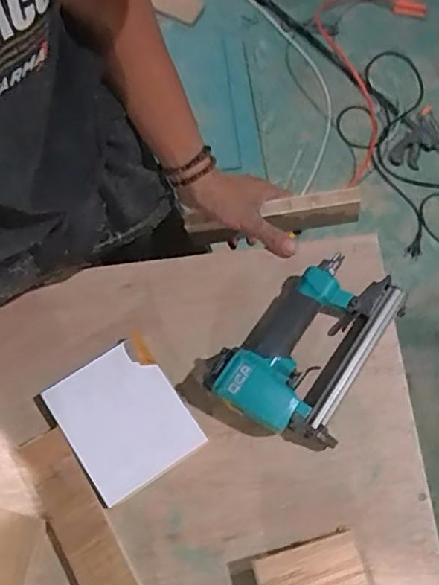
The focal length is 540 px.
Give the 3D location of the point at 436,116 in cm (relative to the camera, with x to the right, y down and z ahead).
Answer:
(76.9, -60.5, 193.5)

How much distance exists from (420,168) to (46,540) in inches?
66.19

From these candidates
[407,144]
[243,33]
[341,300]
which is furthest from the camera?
[243,33]

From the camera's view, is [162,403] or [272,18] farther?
[272,18]

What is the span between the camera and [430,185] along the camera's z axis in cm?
178.1

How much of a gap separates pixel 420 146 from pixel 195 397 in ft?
5.205

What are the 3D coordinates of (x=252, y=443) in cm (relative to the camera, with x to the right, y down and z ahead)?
(3.5, 15.7, 53.8)

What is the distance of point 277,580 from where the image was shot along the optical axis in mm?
450

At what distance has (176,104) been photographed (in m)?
0.572

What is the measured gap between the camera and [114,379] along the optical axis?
0.561 m

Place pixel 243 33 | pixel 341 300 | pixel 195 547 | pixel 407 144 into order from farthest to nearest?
1. pixel 243 33
2. pixel 407 144
3. pixel 341 300
4. pixel 195 547

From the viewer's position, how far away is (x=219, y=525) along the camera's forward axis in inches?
20.09

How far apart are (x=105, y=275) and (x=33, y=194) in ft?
0.806

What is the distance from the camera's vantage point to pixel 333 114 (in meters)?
1.921

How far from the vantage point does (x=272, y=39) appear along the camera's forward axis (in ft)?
6.891

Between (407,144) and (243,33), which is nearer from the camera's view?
(407,144)

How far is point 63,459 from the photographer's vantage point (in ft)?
1.753

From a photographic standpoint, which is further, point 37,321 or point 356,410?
point 37,321

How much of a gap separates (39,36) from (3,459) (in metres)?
0.414

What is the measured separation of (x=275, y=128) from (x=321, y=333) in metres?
1.423

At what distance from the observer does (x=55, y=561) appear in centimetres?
51.5

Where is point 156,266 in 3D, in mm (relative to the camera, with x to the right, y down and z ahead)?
(-66, -24, 627)

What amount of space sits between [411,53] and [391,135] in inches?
17.58
